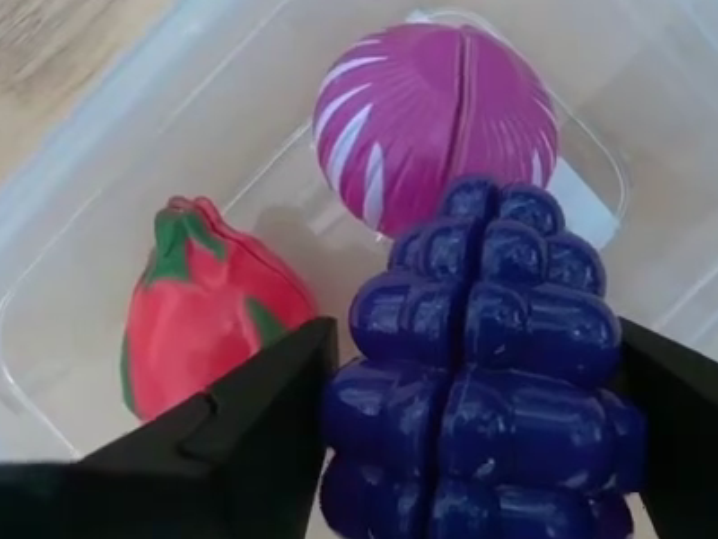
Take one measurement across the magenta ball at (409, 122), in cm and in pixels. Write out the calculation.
Physical span ~ 4.9 cm
Edge pixels: (316, 155), (538, 79)
Apparent span = sqrt((538 - 316)**2 + (155 - 79)**2) = 235 px
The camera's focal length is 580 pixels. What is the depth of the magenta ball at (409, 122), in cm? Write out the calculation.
Distance from the camera = focal length * physical span / apparent span = 580 * 4.9 / 235 = 12.1 cm
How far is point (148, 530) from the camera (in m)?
0.05
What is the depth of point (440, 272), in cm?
8.7
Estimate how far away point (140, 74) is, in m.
0.16
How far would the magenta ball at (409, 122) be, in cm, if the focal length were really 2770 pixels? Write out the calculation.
Distance from the camera = focal length * physical span / apparent span = 2770 * 4.9 / 235 = 57.8 cm
